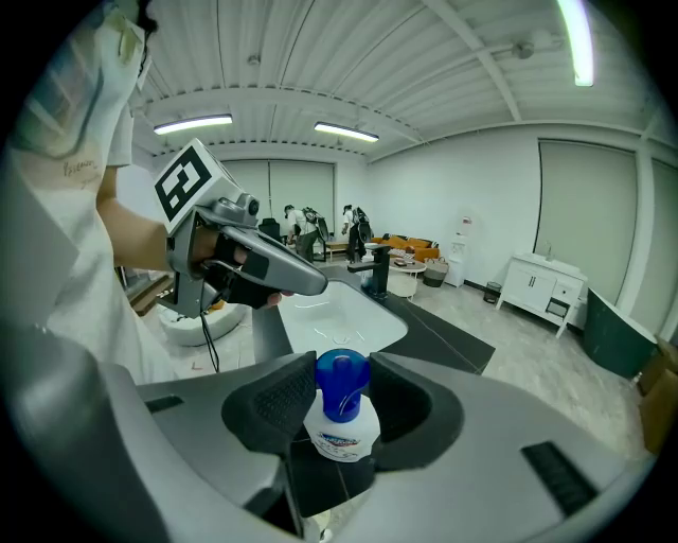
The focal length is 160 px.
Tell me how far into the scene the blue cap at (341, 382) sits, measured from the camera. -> About 9.5 cm.
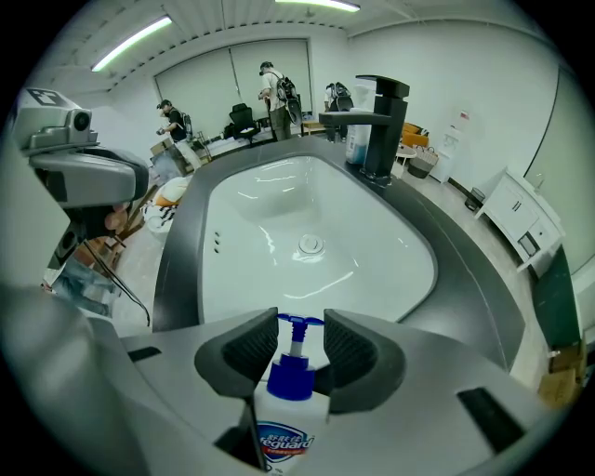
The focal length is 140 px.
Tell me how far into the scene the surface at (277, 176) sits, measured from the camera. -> About 39.5 cm.
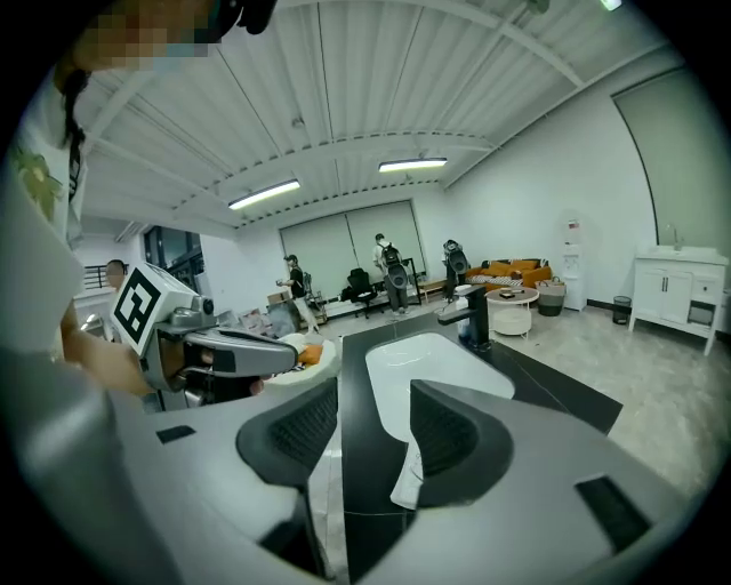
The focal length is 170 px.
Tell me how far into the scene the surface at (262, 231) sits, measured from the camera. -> About 390.4 cm.
